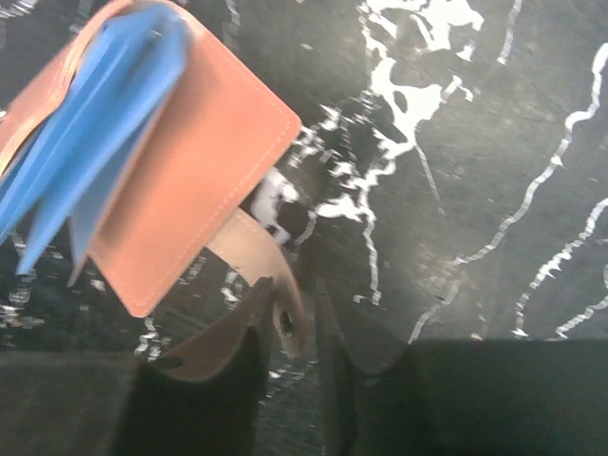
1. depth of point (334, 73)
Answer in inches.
6.5 inches
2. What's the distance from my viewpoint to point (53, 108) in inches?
5.1 inches
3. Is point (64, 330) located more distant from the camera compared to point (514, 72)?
yep
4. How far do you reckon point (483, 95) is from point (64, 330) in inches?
9.3 inches
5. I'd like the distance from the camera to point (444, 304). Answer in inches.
7.3 inches
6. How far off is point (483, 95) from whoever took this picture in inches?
6.2 inches
